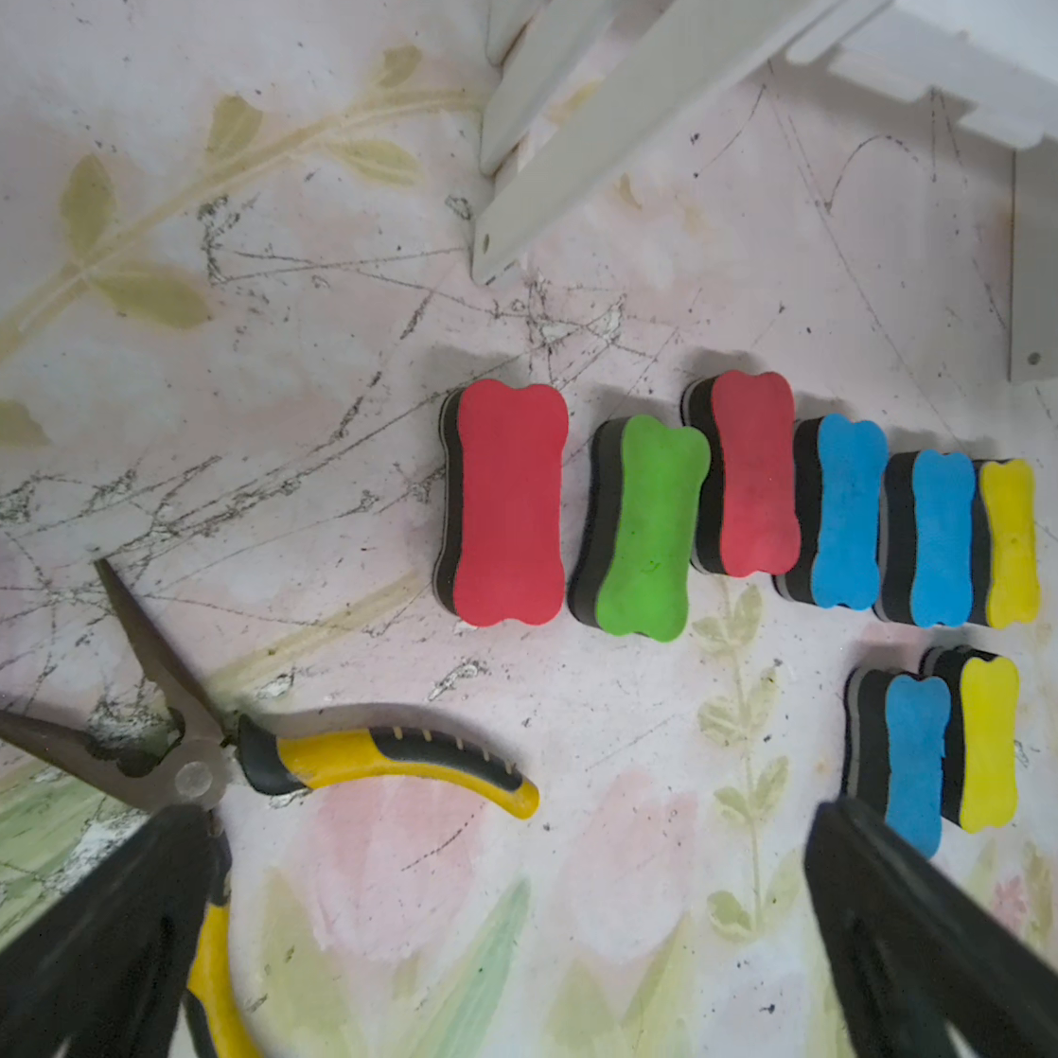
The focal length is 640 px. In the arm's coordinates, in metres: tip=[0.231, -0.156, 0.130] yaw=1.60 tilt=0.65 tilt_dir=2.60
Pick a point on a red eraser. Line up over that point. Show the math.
Red eraser: pixel (499, 573)
Going straight down, the gripper lands at: (372, 673)
Offset right in the image ≈ 0.035 m
Offset up in the image ≈ 0.029 m
Image right, in the arm's axes = (cos(yaw), sin(yaw)) = (cos(1.60), sin(1.60)) = (-0.029, 1.000)
Image up, in the arm's axes = (-sin(yaw), cos(yaw)) = (-1.000, -0.029)
Move = offset right * image right + offset up * image up = 0.035 * (-0.029, 1.000) + 0.029 * (-1.000, -0.029) = (-0.030, 0.034) m
Goal = tip + move = (0.231, -0.156) + (-0.030, 0.034) = (0.201, -0.122) m
Length of the move = sqrt((-0.030)^2 + 0.034^2) = 0.045 m
Lined up before the move (within 0.02 m)? 0.045 >= 0.02, so no
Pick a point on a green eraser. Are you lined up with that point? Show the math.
Green eraser: pixel (650, 463)
Going straight down, the gripper lands at: (372, 673)
Offset right in the image ≈ 0.090 m
Offset up in the image ≈ 0.062 m
Image right, in the arm's axes = (cos(yaw), sin(yaw)) = (cos(1.60), sin(1.60)) = (-0.029, 1.000)
Image up, in the arm's axes = (-sin(yaw), cos(yaw)) = (-1.000, -0.029)
Move = offset right * image right + offset up * image up = 0.090 * (-0.029, 1.000) + 0.062 * (-1.000, -0.029) = (-0.065, 0.088) m
Goal = tip + move = (0.231, -0.156) + (-0.065, 0.088) = (0.166, -0.068) m
Length of the move = sqrt((-0.065)^2 + 0.088^2) = 0.109 m
Lined up (within 0.02 m)? 0.109 >= 0.02, so no
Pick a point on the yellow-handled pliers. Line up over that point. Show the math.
Yellow-handled pliers: pixel (285, 763)
Going straight down, the gripper lands at: (372, 673)
Offset right in the image ≈ -0.027 m
Offset up in the image ≈ -0.018 m
Image right, in the arm's axes = (cos(yaw), sin(yaw)) = (cos(1.60), sin(1.60)) = (-0.029, 1.000)
Image up, in the arm's axes = (-sin(yaw), cos(yaw)) = (-1.000, -0.029)
Move = offset right * image right + offset up * image up = -0.027 * (-0.029, 1.000) + (-0.018) * (-1.000, -0.029) = (0.019, -0.026) m
Goal = tip + move = (0.231, -0.156) + (0.019, -0.026) = (0.250, -0.182) m
Length of the move = sqrt(0.019^2 + (-0.026)^2) = 0.032 m
Lined up before the move (within 0.02 m)? 0.032 >= 0.02, so no
